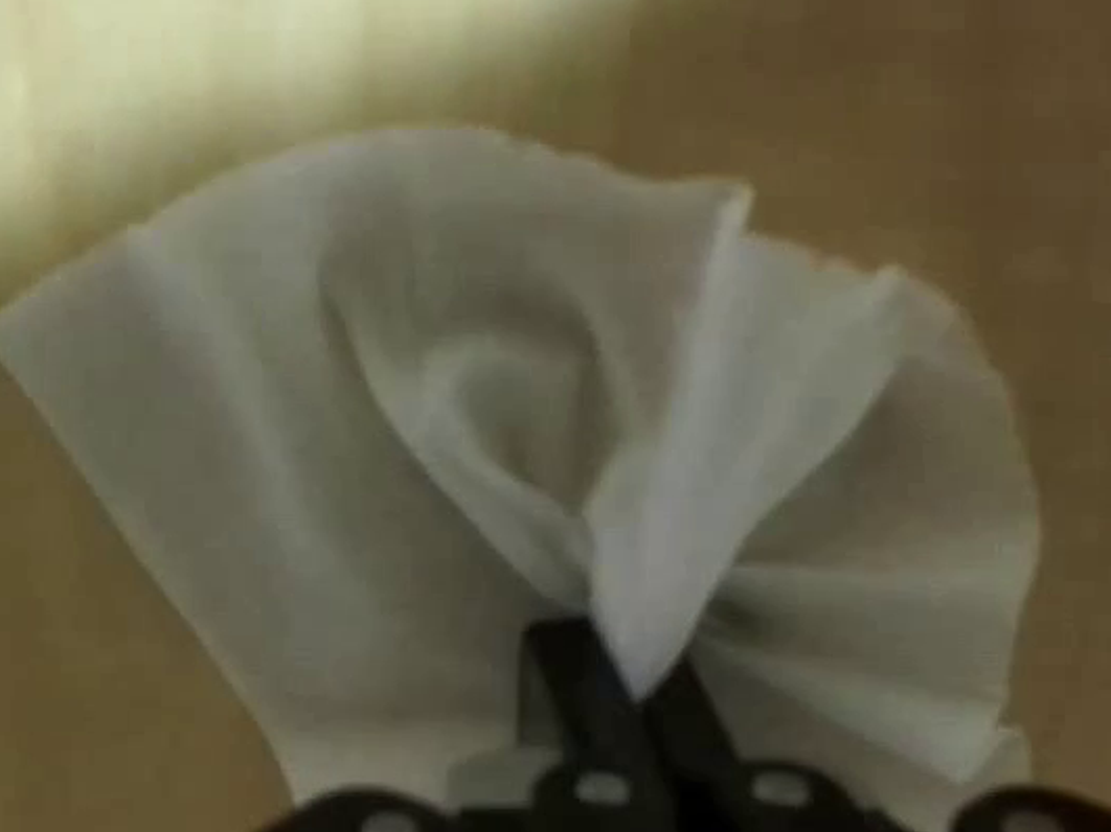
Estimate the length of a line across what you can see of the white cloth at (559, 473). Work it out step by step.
Physical span ~ 10.1 cm
Endpoints: (66, 451), (1036, 496)
Span in the image = sqrt((1036 - 66)**2 + (496 - 451)**2) = 971 px
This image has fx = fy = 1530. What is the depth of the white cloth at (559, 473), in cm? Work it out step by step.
Depth = focal length * physical span / span in the image = 1530 * 10.1 / 971 = 15.9 cm
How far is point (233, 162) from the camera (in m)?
0.153
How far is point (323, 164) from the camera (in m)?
0.151
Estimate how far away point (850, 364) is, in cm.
14.1
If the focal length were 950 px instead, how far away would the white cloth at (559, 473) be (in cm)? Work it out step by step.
Depth = focal length * physical span / span in the image = 950 * 10.1 / 971 = 9.9 cm
